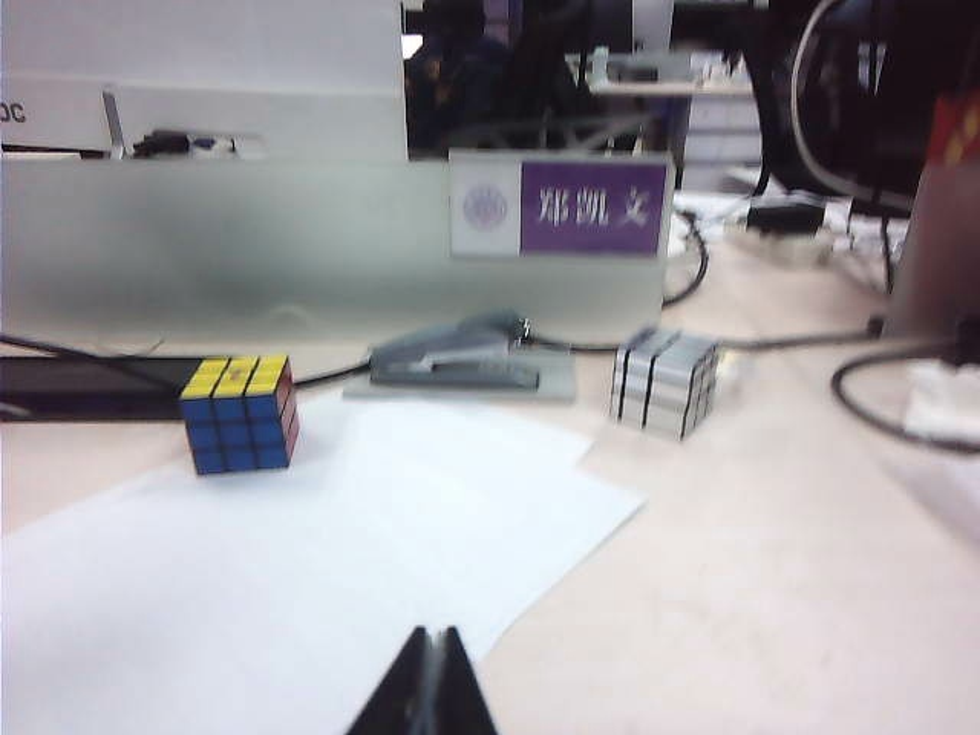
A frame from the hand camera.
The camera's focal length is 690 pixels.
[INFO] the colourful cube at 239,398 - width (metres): 0.07
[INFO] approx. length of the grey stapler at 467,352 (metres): 0.11
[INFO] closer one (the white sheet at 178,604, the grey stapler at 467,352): white sheet
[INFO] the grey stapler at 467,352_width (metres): 0.05
